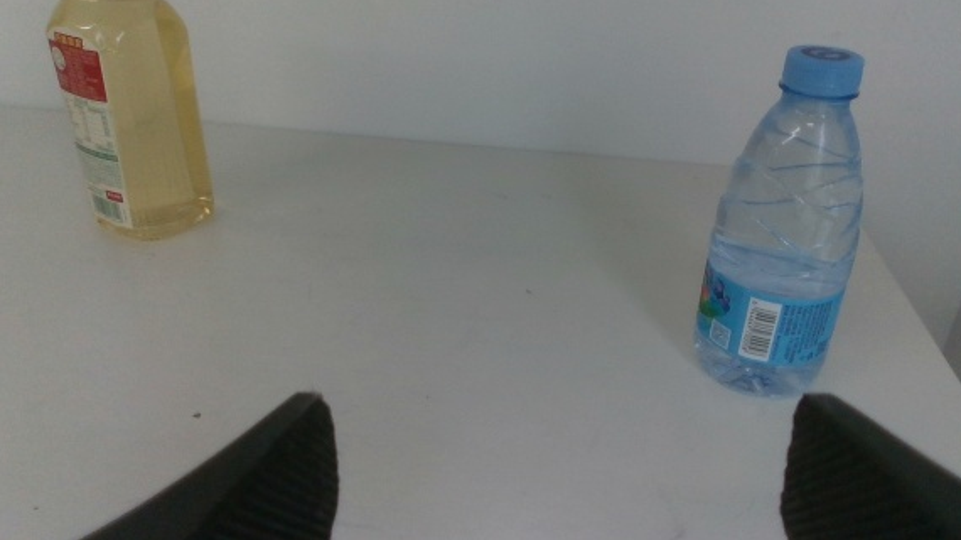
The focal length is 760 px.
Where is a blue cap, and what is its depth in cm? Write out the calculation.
Pixel: (823, 70)
Endpoints: (784, 64), (860, 79)
Size in the image = sqrt((860 - 784)^2 + (79 - 64)^2) = 77 px
Real size: about 3.1 cm
Distance = focal length * real size / size in the image = 760 * 3.1 / 77 = 30.6 cm
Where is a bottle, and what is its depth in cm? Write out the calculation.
Pixel: (786, 228)
Endpoints: (751, 394), (825, 48)
Size in the image = sqrt((825 - 751)^2 + (394 - 48)^2) = 354 px
Real size: about 16.8 cm
Distance = focal length * real size / size in the image = 760 * 16.8 / 354 = 36.1 cm
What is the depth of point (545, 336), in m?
0.418
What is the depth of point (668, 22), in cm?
59.8
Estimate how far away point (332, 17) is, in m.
0.611
